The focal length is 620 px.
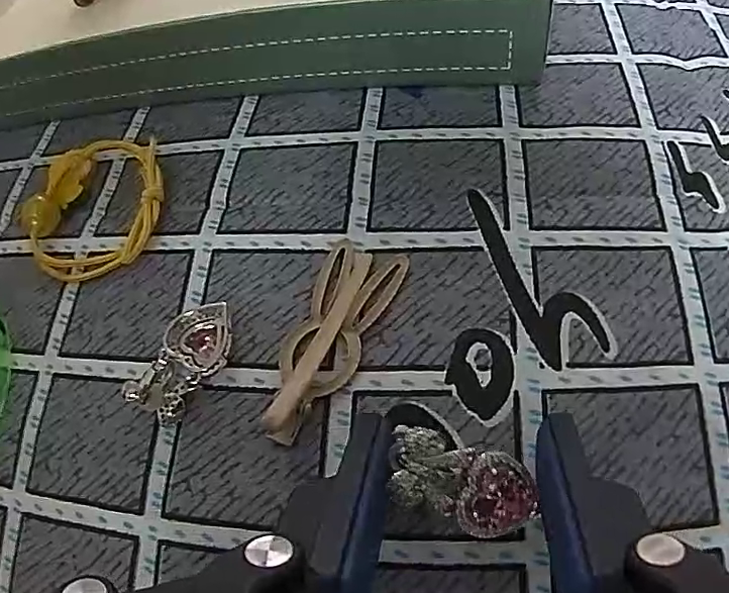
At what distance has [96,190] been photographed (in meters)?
0.191

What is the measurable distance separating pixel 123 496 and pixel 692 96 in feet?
0.667

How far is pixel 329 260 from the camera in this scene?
161mm

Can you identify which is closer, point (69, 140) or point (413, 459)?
point (413, 459)

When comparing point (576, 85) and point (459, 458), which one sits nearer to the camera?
point (459, 458)

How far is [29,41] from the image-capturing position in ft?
0.838

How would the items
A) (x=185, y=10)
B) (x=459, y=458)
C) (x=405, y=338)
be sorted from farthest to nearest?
1. (x=185, y=10)
2. (x=405, y=338)
3. (x=459, y=458)

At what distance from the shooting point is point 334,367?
145 millimetres

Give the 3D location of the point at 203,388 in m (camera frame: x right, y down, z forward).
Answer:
(-0.040, 0.022, 0.148)

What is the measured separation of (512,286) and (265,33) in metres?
0.108

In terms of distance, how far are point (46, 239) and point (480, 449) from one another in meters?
0.147

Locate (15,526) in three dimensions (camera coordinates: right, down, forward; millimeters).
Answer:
(-93, 59, 135)

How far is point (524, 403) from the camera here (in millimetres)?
133

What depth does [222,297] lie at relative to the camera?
0.528 feet

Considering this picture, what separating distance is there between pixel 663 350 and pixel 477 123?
88mm

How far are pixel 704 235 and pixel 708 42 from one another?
9.3cm

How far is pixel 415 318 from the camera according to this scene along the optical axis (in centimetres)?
14.9

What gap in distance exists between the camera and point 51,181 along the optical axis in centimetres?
18.7

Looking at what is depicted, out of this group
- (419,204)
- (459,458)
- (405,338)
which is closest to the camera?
(459,458)

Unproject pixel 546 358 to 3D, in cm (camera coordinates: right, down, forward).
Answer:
(4.2, 1.4, 13.8)

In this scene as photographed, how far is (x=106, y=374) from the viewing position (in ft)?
0.506

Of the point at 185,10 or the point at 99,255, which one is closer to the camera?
the point at 99,255
